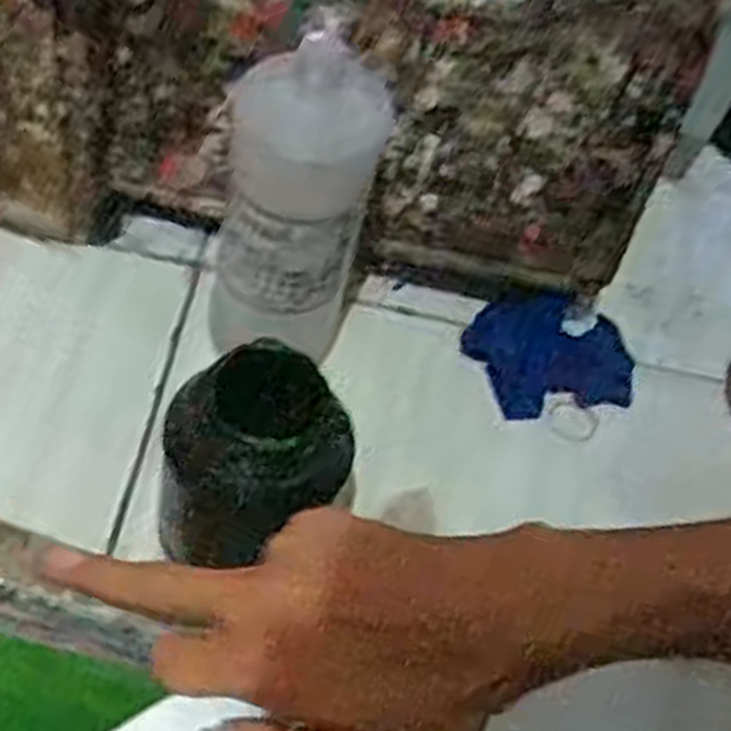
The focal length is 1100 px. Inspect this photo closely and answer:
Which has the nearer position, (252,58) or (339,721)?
(339,721)

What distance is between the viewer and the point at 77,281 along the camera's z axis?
0.751m

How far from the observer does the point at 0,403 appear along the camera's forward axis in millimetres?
694

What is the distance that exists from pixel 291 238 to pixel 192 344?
134mm

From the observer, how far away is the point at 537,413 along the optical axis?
2.428ft

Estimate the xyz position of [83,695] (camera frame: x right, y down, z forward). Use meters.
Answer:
(-0.120, 0.140, 0.449)

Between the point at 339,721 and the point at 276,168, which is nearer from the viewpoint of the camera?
the point at 339,721

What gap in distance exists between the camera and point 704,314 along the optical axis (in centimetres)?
83.7

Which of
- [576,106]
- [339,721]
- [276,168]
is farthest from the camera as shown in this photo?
[576,106]

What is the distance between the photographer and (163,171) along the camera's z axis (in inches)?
27.99

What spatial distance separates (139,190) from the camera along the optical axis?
727 mm

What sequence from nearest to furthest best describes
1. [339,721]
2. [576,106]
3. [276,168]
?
[339,721] → [276,168] → [576,106]

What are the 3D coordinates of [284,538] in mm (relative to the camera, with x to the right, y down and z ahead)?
(-30, 63, 399)

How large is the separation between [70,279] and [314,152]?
0.257 metres

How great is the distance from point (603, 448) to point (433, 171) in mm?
214

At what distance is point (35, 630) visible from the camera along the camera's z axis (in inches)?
17.20

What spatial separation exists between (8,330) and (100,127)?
6.02 inches

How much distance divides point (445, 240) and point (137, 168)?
0.660ft

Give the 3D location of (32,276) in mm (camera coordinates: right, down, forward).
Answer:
(-231, -63, 740)

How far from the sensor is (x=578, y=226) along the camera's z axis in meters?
0.695

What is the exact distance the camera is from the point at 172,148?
27.30 inches

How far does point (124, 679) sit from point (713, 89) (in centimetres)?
57.4
